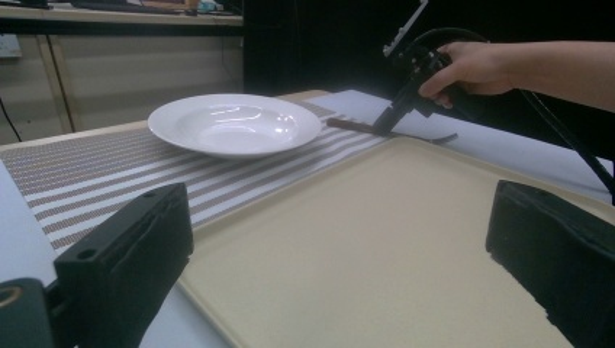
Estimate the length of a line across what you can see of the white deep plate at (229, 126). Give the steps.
True span ≈ 20.5 cm
Edge pixels: (148, 126), (321, 126)
Apparent span = 321 − 148 = 173 px
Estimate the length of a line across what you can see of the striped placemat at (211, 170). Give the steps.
True span ≈ 40.6 cm
Edge pixels: (28, 202), (379, 142)
Apparent span = √((379 − 28)² + (202 − 142)²) = 356 px
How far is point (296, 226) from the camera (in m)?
0.27
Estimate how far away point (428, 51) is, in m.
0.42
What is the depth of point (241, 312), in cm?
19.3
